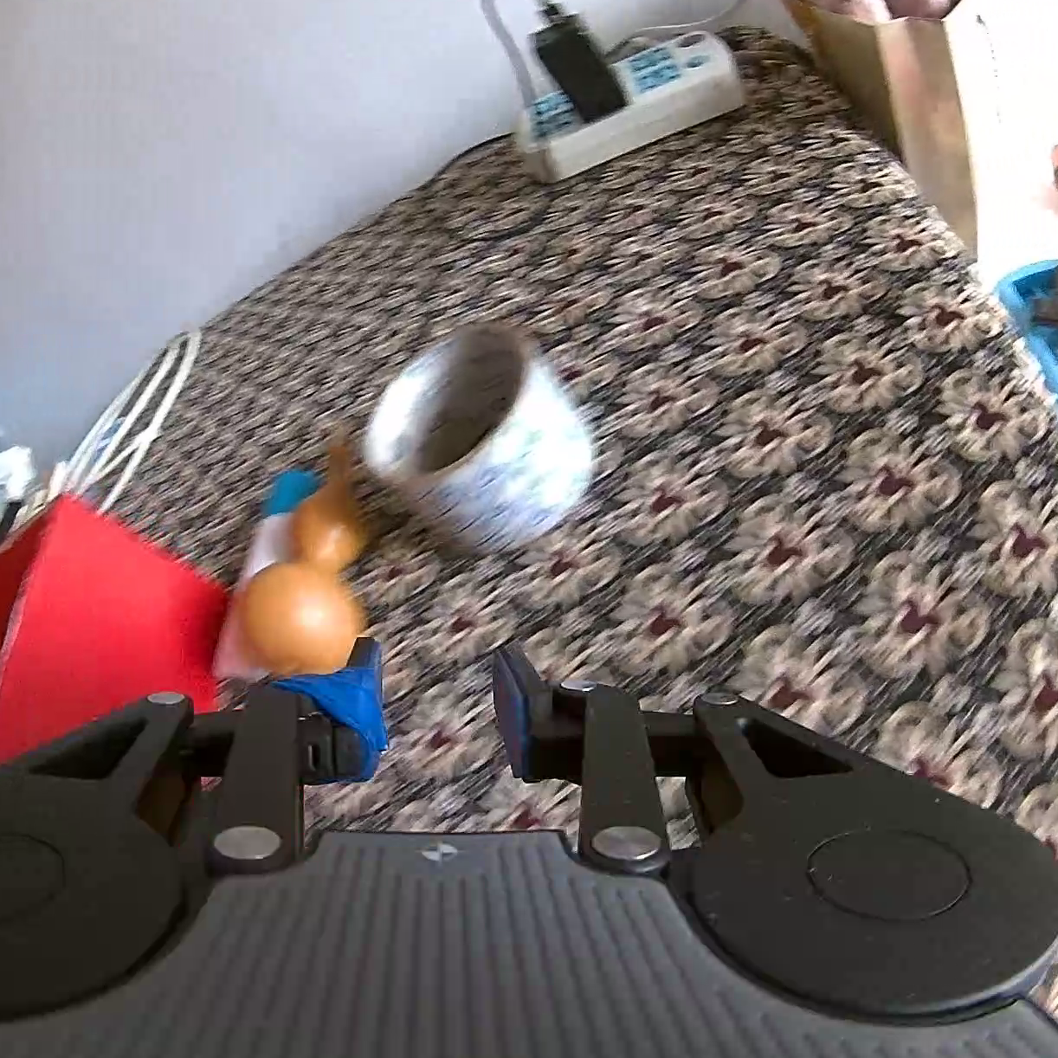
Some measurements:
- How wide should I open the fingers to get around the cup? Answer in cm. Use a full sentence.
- From the image, the width of the cup is estimated at 9.9 centimeters.
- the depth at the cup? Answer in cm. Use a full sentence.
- Along the camera's viewing axis, the cup is 23.3 centimeters out.
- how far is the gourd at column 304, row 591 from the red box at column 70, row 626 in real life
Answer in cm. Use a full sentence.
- The distance of the red box from the gourd is about 12.5 centimeters.
